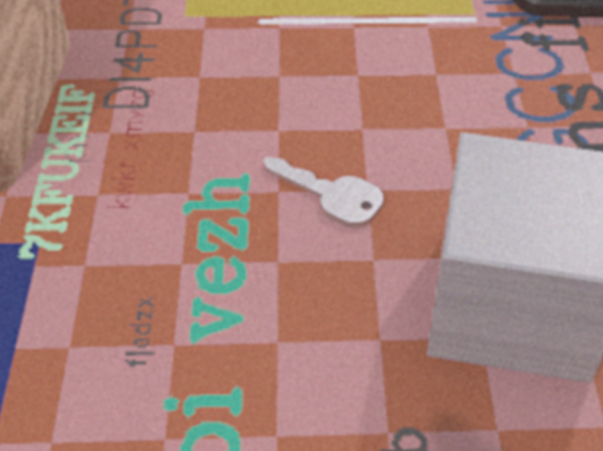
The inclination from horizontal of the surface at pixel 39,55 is 90 deg.
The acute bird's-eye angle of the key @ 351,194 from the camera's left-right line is 34 deg.
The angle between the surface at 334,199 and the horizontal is 1 deg.
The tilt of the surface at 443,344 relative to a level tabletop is 90 deg.
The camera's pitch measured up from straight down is 41 deg.
